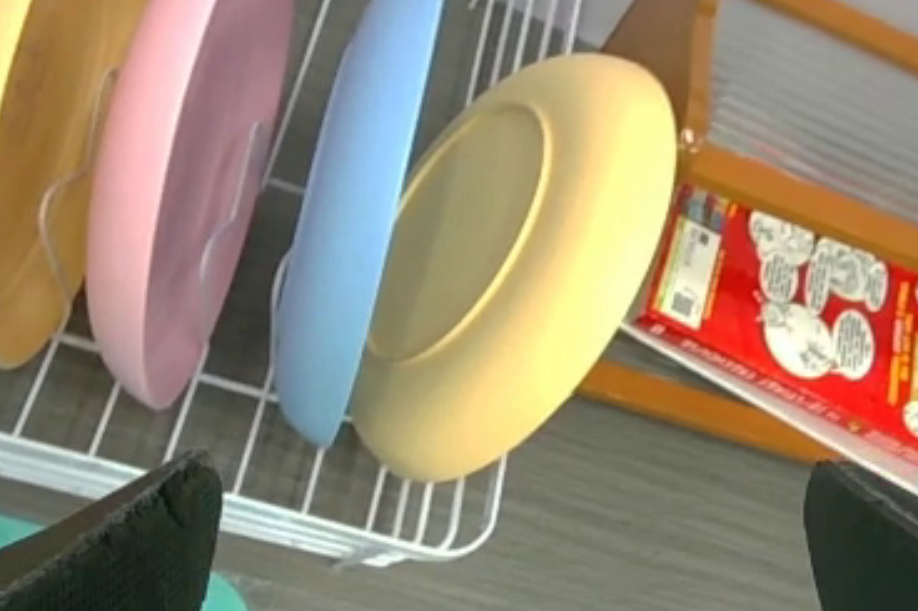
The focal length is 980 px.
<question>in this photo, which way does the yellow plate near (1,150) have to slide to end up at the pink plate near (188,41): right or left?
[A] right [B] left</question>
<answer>[A] right</answer>
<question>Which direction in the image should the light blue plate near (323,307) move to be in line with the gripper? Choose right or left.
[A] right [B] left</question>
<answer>[A] right</answer>
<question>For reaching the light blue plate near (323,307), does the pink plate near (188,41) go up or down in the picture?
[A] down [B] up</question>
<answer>[A] down</answer>
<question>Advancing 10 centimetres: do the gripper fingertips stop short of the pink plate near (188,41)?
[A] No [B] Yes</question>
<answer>[B] Yes</answer>
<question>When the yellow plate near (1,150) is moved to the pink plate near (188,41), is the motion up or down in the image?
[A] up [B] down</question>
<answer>[A] up</answer>
